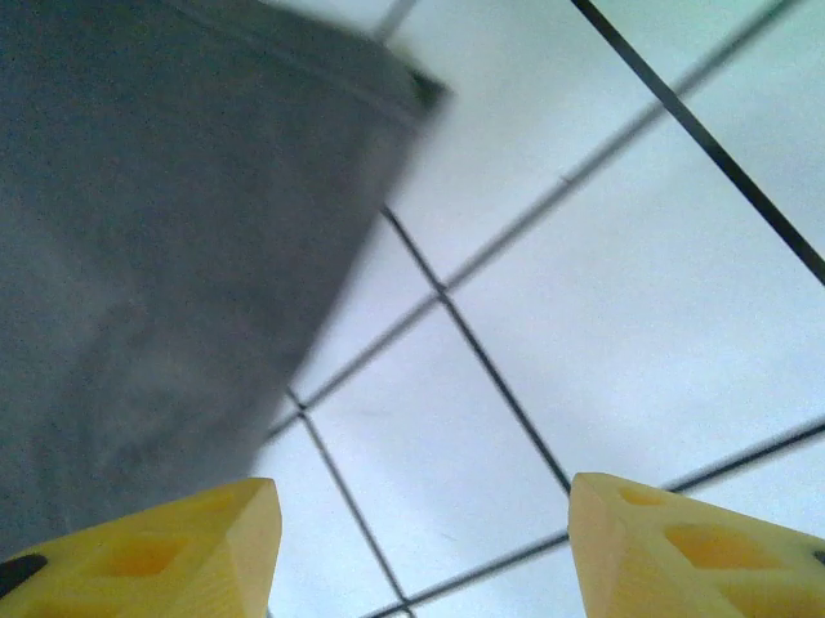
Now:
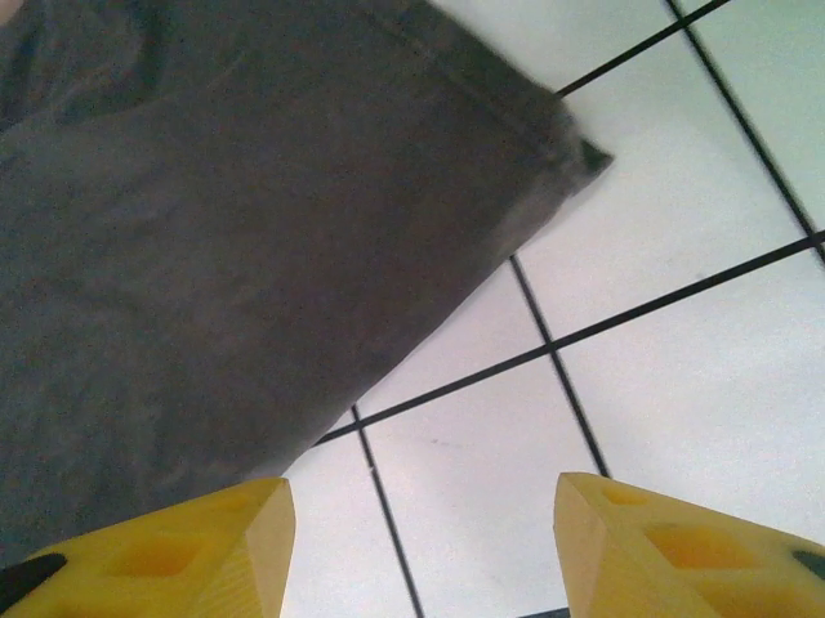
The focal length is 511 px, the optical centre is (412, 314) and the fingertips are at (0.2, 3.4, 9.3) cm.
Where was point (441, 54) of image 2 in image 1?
[249, 31]
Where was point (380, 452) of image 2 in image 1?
[323, 430]
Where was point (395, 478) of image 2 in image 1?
[343, 455]
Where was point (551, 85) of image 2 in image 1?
[370, 29]
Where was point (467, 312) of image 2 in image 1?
[360, 274]
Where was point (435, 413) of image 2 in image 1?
[361, 383]
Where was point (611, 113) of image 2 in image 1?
[437, 41]
